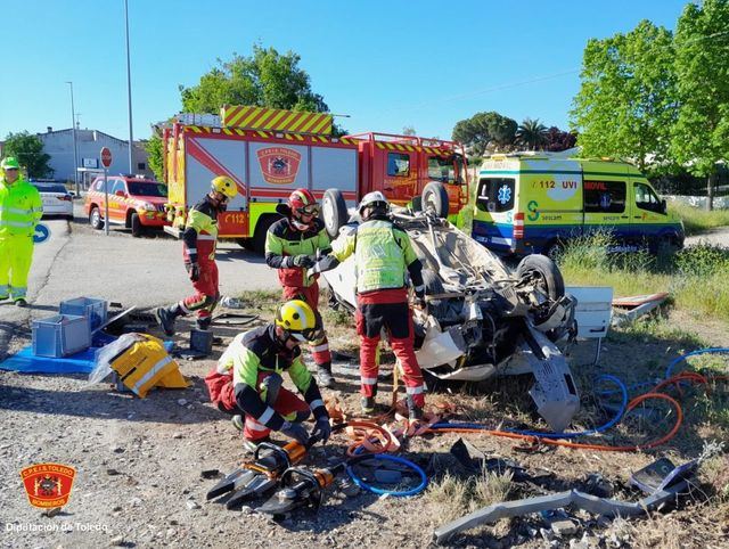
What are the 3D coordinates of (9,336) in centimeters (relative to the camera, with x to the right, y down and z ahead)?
(-366, 64, 600)

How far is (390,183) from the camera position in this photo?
13836 mm

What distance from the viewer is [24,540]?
2.78 metres

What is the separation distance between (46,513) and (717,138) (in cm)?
2115

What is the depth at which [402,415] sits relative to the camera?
178 inches

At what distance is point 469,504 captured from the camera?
3.18 metres

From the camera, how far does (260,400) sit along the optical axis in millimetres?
3518

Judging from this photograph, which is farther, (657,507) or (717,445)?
(717,445)

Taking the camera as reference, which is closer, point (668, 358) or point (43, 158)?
point (668, 358)

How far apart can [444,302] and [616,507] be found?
2.10 metres

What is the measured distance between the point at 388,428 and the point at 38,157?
189 feet

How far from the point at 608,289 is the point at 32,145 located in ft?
187

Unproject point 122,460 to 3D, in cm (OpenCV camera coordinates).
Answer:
(-151, 116, 363)

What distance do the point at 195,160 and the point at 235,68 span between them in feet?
63.9

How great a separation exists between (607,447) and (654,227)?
957 centimetres

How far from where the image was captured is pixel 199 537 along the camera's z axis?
286 centimetres

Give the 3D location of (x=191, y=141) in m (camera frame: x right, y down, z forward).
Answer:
(-3.40, -2.61, 11.45)

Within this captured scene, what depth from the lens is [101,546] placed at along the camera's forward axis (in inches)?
109

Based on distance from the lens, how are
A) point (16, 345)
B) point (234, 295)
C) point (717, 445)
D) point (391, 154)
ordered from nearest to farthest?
1. point (717, 445)
2. point (16, 345)
3. point (234, 295)
4. point (391, 154)

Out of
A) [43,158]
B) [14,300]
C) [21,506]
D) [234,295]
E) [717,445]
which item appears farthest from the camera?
[43,158]

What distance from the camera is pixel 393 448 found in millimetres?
3867

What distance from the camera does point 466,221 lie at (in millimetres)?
19406

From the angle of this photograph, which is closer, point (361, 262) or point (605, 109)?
point (361, 262)
